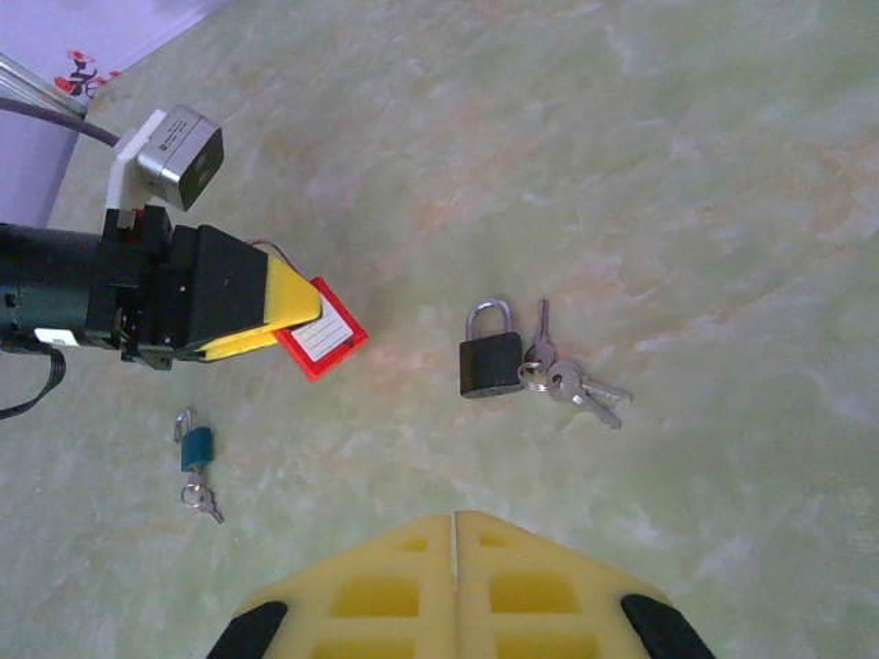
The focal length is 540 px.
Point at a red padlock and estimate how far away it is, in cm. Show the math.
Location: (327, 330)
Edges: (288, 352), (345, 306)
Apparent size = √((345 − 288)² + (352 − 306)²) = 73 px
Real size ≈ 4.0 cm
Distance = focal length × real size / apparent size = 540 × 4.0 / 73 = 29.6 cm
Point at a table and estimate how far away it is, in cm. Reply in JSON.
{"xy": [714, 206], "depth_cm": 24.4}
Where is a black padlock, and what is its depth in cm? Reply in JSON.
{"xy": [489, 363], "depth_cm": 26.4}
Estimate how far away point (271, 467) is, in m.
0.333
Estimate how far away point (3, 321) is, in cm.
23.6
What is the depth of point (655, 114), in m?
0.275
